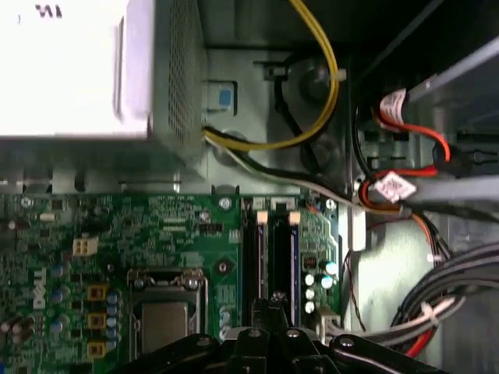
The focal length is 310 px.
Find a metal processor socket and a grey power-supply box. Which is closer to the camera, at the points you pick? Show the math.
Metal processor socket: at (165, 308), depth: about 20.2 cm
Grey power-supply box: at (93, 70), depth: about 7.1 cm
Comparison: 7.1 < 20.2
Closer to the camera: grey power-supply box
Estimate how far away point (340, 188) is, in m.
0.226
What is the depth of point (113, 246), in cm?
20.8
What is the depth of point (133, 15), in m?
0.072
